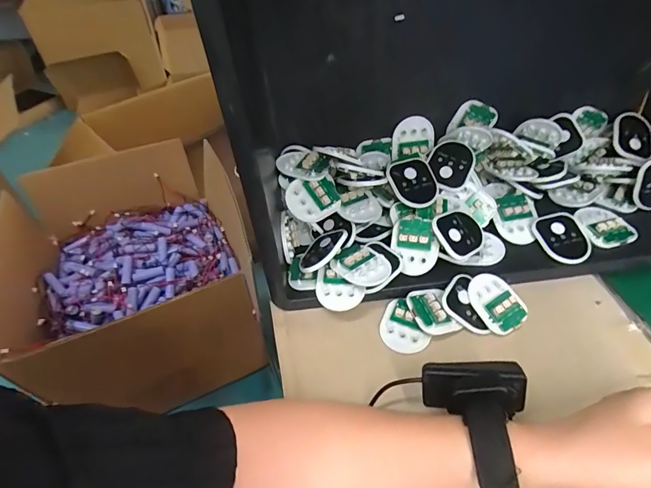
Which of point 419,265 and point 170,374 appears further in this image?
point 170,374

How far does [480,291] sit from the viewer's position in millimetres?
397

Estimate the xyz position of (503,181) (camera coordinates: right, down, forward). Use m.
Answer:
(0.216, -0.076, 0.490)

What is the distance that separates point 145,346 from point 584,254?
49.7 centimetres

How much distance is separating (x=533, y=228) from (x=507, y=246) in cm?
3.6

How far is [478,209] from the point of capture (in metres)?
0.443

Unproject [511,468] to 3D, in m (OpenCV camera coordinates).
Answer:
(0.107, 0.129, 0.231)

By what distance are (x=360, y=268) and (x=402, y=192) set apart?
10.2 cm

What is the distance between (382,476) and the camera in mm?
255

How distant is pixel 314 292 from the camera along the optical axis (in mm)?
411

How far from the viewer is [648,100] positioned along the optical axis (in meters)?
0.479

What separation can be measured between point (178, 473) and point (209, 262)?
477 mm

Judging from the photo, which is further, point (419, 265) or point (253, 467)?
point (419, 265)

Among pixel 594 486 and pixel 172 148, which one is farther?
pixel 172 148

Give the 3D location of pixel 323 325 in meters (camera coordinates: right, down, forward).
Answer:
(-0.002, 0.082, 0.404)

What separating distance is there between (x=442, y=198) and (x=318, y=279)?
160mm

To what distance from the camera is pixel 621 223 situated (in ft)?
1.439

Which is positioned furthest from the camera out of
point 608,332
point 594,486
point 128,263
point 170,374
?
point 128,263

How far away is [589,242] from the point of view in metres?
0.422

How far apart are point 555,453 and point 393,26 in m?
0.388

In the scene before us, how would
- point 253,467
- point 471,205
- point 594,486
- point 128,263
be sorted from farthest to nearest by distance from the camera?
point 128,263 > point 471,205 > point 253,467 > point 594,486

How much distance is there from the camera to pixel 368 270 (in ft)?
1.298

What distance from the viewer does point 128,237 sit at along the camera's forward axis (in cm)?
70.3
